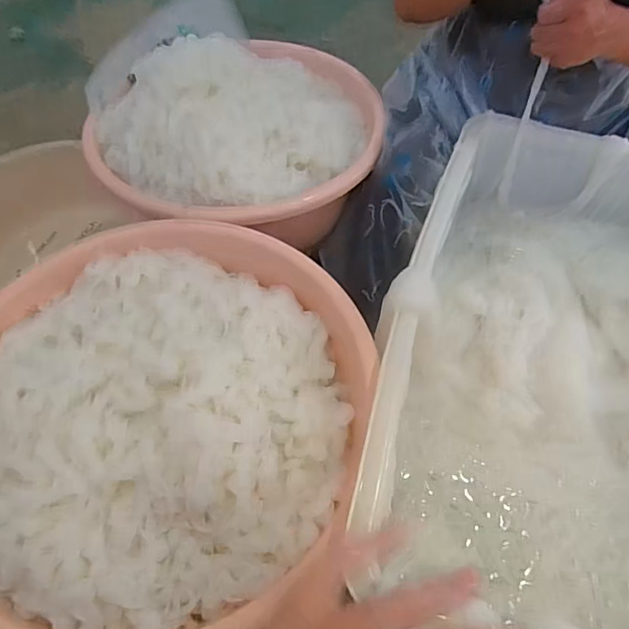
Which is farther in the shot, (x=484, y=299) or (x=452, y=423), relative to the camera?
(x=484, y=299)

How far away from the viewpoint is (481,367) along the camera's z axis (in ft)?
2.015

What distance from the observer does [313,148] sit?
0.705 meters

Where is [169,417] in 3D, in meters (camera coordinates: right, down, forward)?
(-0.134, 0.096, 0.459)

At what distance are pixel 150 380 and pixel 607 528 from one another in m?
0.491

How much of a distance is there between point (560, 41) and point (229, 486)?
62.5cm

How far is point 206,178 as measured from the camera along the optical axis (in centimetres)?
63.9

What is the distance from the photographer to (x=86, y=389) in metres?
0.494

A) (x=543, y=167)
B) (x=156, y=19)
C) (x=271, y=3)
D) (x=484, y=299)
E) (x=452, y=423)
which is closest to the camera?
(x=452, y=423)

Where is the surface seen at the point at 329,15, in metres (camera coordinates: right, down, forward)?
(0.057, -1.138, 1.885)

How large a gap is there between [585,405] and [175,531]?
0.469m

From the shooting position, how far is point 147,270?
602 mm

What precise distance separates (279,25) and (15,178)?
1303mm

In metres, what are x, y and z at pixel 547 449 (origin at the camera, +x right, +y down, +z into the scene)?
(0.259, 0.150, 0.548)

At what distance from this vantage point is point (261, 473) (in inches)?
18.04

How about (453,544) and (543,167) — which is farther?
(543,167)

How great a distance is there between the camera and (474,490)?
52.7cm

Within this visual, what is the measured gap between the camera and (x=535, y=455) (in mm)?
545

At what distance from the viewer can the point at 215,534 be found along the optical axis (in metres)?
0.440

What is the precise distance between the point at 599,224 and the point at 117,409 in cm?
72.9

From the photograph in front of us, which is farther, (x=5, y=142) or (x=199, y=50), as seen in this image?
(x=5, y=142)

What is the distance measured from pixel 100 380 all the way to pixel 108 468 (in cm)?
9.7

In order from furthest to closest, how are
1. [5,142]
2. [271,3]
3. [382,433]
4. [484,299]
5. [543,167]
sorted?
[271,3] > [5,142] > [543,167] > [484,299] > [382,433]
